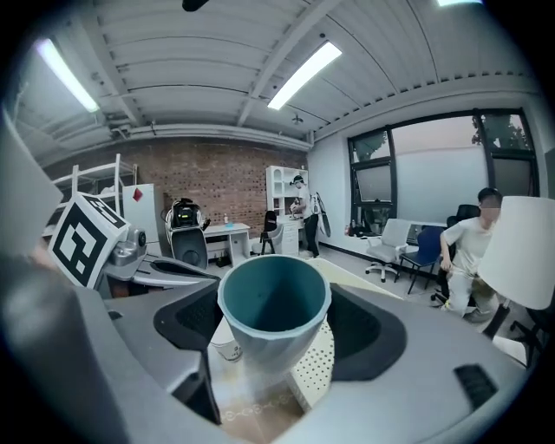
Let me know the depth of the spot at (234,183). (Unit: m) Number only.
2.57
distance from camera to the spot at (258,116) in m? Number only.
2.22
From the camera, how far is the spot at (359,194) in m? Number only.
2.54
